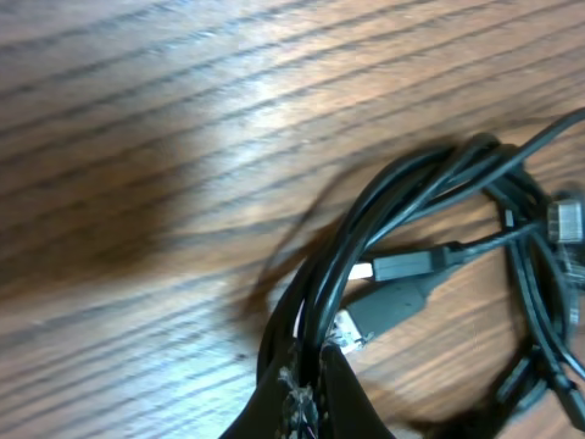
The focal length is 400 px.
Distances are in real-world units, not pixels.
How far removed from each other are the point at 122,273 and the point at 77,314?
15 millimetres

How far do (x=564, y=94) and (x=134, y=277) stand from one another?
16.9 cm

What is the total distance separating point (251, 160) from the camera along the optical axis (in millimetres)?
112

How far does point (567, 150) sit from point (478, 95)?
0.056 meters

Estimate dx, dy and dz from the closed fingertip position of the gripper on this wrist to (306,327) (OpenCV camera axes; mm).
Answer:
(-1, -5, 13)

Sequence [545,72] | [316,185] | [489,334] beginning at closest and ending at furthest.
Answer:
[316,185] < [545,72] < [489,334]

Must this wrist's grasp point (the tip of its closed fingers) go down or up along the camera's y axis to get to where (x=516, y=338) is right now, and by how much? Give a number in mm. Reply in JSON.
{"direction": "down", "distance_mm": 20}

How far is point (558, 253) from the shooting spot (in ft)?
0.469

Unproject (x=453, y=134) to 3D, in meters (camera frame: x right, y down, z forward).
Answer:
(0.056, -0.030, 0.134)

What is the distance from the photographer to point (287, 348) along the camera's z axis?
0.086m

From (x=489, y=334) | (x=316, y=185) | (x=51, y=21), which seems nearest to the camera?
(x=51, y=21)

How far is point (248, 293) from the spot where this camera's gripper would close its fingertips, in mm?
34

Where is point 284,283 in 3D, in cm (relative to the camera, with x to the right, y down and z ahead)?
(-0.2, 2.0, 12.4)

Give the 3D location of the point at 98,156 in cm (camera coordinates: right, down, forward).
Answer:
(-4.7, -1.5, 9.9)

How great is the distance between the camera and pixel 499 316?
16.5 centimetres

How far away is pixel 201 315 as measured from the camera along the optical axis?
0.385 feet

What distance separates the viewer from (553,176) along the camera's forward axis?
15.7 centimetres

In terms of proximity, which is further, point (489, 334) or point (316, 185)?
point (489, 334)

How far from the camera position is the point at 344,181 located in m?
0.123

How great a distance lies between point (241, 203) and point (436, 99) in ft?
0.240

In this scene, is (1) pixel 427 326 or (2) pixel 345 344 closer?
(2) pixel 345 344

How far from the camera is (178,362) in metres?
0.118

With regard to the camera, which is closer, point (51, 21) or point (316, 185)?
point (51, 21)

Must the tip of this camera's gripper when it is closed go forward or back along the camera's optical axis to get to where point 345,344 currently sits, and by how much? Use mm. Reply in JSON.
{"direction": "forward", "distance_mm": 31}

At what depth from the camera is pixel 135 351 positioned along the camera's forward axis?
113 millimetres

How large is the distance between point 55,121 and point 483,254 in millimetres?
148
